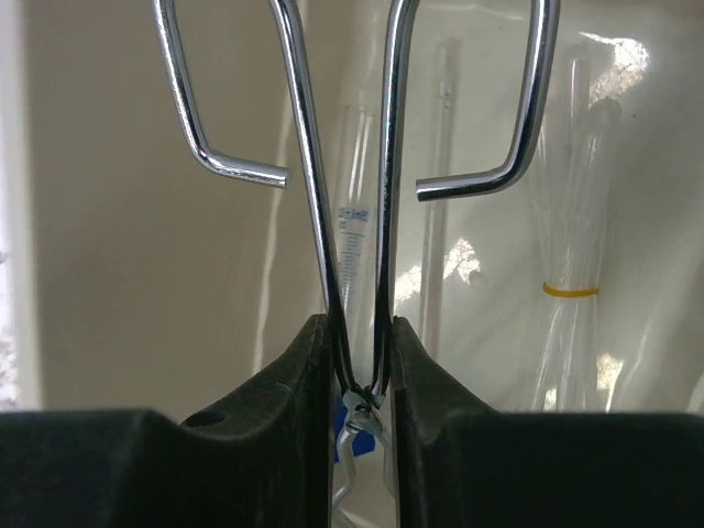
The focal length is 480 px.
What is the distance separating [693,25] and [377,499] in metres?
0.25

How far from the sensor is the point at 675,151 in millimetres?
178

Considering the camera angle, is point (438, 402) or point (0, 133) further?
point (0, 133)

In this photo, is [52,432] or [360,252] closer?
[52,432]

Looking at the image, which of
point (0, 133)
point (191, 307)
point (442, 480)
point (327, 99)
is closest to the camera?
point (442, 480)

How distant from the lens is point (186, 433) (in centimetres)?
4.0

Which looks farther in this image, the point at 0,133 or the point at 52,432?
the point at 0,133

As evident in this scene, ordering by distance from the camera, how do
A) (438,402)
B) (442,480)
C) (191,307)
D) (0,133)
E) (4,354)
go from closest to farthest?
1. (442,480)
2. (438,402)
3. (191,307)
4. (0,133)
5. (4,354)

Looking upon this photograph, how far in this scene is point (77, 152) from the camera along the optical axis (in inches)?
5.94

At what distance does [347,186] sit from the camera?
240 mm

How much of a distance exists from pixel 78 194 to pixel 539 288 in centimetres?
18.3

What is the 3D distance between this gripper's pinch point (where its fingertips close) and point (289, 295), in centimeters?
10.2

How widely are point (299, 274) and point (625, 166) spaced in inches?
6.18

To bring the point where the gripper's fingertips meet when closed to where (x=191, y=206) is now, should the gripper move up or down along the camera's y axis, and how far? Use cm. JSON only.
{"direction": "up", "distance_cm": 4.1}

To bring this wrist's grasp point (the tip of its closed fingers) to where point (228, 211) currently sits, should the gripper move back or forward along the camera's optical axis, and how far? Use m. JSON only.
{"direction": "forward", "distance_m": 0.052}

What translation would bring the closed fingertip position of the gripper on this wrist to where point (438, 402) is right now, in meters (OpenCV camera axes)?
(0.011, 0.004, -0.069)

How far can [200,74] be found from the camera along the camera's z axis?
197 mm

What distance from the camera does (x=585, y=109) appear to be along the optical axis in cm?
18.8

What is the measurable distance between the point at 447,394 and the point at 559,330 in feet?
0.50

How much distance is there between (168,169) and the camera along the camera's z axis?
0.17m

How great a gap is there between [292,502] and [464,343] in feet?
0.59

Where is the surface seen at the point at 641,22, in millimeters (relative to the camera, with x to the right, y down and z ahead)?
(108, -90, 170)

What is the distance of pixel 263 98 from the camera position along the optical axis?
0.760ft

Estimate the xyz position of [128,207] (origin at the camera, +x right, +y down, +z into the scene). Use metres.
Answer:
(-0.073, -0.019, 0.161)

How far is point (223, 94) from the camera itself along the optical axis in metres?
0.21

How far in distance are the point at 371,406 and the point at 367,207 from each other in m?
0.12

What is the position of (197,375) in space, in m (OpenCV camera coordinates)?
(-0.062, 0.045, 0.195)
